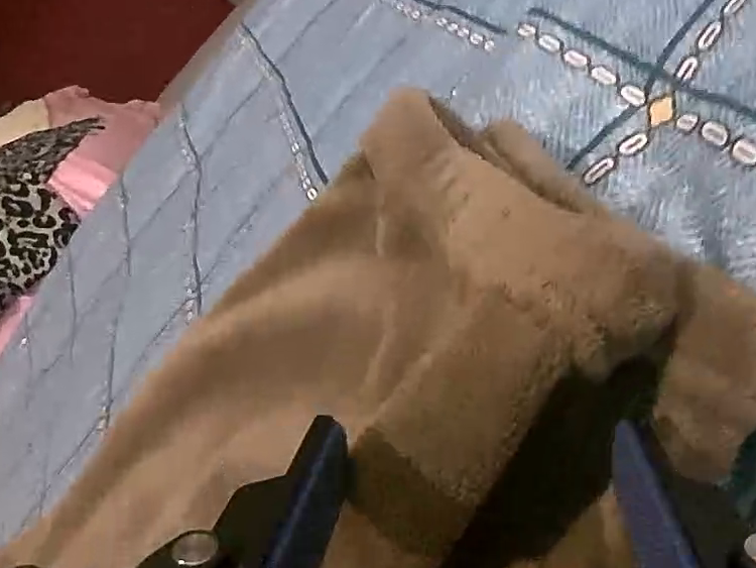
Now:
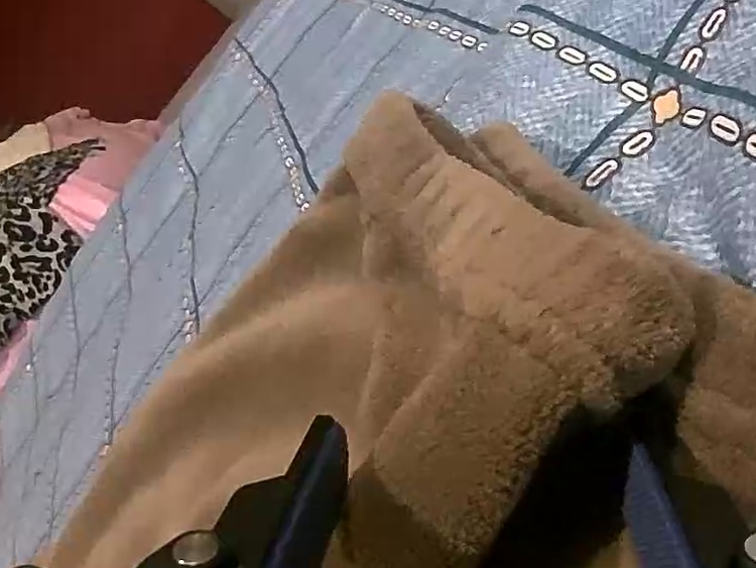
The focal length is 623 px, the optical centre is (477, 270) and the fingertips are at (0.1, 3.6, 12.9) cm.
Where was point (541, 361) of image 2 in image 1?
[541, 327]
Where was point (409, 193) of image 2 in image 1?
[424, 178]
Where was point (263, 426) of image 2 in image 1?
[268, 401]
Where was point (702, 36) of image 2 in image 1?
[697, 47]
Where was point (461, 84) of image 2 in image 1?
[468, 80]
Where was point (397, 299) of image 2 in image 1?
[406, 275]
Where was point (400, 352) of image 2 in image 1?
[409, 323]
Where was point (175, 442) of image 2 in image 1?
[177, 416]
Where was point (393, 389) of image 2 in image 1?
[402, 357]
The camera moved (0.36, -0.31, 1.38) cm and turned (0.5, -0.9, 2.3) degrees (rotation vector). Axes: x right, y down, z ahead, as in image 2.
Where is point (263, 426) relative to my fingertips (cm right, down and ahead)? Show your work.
Same point in image 1: (268, 401)
Lens distortion: too large to triangulate
Depth by eye ~ 18.3 cm
Right of the camera ~ -6.7 cm
Down from the camera ~ 4.9 cm
From the fingertips = (right, down, depth) - fingertips = (-6.7, 4.9, 18.3) - (0.1, 3.6, 12.9) = (-6.8, 1.3, 5.4) cm
Between the fingers? no
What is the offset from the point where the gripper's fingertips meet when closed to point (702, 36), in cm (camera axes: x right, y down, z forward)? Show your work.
Same point in image 1: (697, 47)
Lens distortion: too large to triangulate
Depth by eye ~ 17.6 cm
Right of the camera ~ 7.0 cm
Down from the camera ~ -7.3 cm
From the fingertips = (right, down, depth) - fingertips = (7.0, -7.3, 17.6) - (0.1, 3.6, 12.9) = (6.9, -10.9, 4.7) cm
Between the fingers? no
